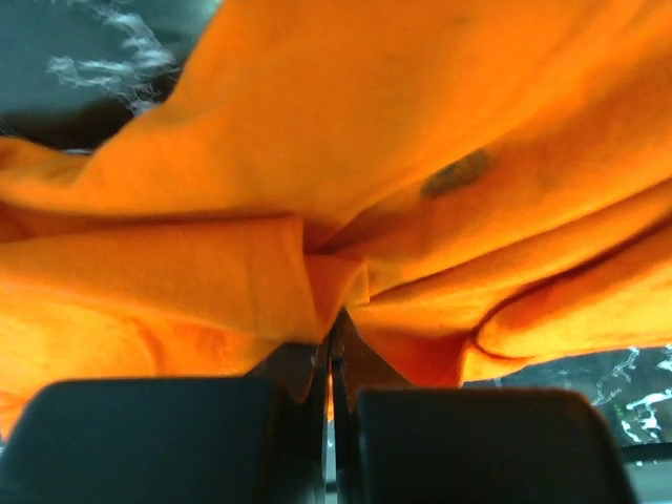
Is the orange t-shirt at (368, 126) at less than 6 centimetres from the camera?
No
